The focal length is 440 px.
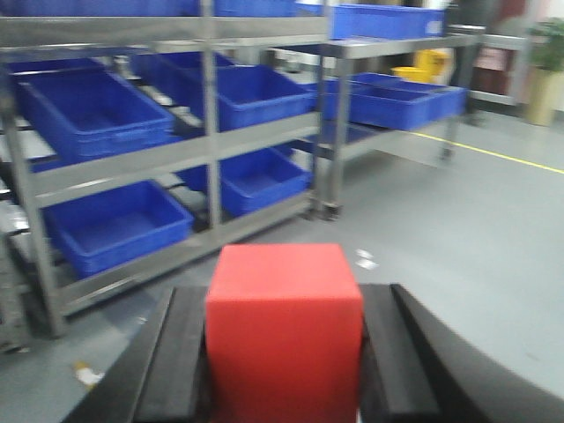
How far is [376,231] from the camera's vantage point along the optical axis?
2178mm

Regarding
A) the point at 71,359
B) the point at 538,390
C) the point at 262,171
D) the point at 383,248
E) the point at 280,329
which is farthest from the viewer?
the point at 262,171

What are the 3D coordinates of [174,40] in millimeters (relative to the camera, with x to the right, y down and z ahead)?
(-343, -501, 1416)

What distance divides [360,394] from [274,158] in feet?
7.37

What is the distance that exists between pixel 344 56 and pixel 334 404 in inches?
81.03

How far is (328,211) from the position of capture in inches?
92.33

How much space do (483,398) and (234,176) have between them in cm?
224.0

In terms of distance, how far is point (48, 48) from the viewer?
1168 mm

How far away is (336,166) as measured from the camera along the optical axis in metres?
2.24

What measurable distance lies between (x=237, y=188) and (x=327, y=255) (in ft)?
6.96

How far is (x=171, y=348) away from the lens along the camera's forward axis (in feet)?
0.29

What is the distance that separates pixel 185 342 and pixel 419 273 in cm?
189.7

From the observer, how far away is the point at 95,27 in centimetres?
123.0

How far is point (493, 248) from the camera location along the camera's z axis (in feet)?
6.80

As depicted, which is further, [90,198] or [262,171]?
[262,171]

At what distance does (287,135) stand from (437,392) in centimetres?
193.2

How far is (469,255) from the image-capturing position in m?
2.01

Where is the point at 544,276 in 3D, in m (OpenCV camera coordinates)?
(1.129, 0.347, 1.868)

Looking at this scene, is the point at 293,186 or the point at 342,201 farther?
the point at 342,201

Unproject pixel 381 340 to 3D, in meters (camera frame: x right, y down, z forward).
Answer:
(0.020, 0.029, 0.088)

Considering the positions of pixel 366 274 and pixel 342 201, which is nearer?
pixel 366 274

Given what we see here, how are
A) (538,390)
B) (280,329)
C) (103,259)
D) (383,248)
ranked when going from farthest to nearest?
(383,248), (103,259), (280,329), (538,390)

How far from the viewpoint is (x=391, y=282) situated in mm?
1781
